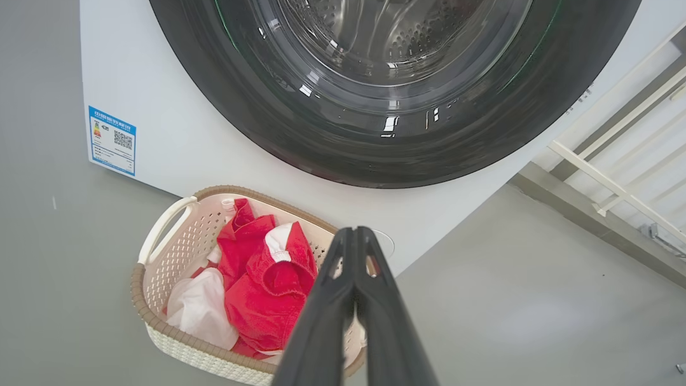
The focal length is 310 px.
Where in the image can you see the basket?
(161, 283)

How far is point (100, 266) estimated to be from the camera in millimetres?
442

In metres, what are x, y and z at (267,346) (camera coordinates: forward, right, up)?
(0.421, -0.102, -0.211)

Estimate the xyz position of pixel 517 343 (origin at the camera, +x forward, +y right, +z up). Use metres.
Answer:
(0.794, 0.480, -0.416)

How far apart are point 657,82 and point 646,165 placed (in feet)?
1.341

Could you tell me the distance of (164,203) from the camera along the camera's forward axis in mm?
549

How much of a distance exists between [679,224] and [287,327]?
2.127 m

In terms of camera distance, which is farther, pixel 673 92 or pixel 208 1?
pixel 673 92

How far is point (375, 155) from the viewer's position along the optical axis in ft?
1.429

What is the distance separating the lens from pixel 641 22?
29.9cm

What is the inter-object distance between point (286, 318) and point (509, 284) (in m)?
0.827

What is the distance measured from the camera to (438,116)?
16.55 inches

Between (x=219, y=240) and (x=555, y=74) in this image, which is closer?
(x=555, y=74)

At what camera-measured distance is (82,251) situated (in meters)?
0.443

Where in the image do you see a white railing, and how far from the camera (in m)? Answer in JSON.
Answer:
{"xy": [669, 151], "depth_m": 1.259}

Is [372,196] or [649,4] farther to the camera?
[372,196]

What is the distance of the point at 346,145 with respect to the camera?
1.431ft

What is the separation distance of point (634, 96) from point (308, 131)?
4.914 feet

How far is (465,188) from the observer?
1.516 feet
